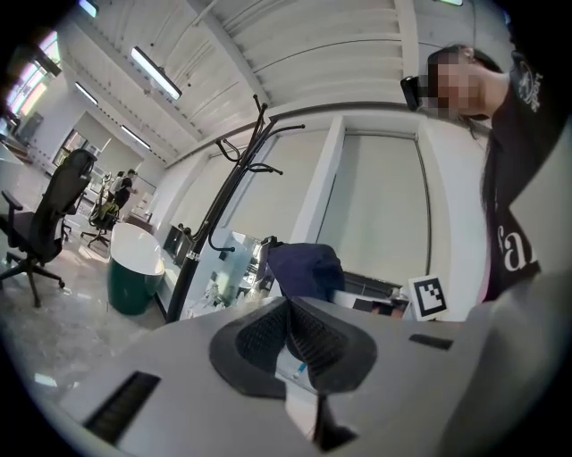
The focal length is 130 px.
the rack near (214, 223) z distance from camera - 45.0cm
the surface at (224, 273) camera distance - 150.7cm
measured depth of the surface at (195, 229) - 165.7cm
extra camera distance the surface at (305, 218) compared to the surface at (277, 293) - 12.3cm
the rack near (214, 223) / the surface at (398, 234) distance - 102.3cm
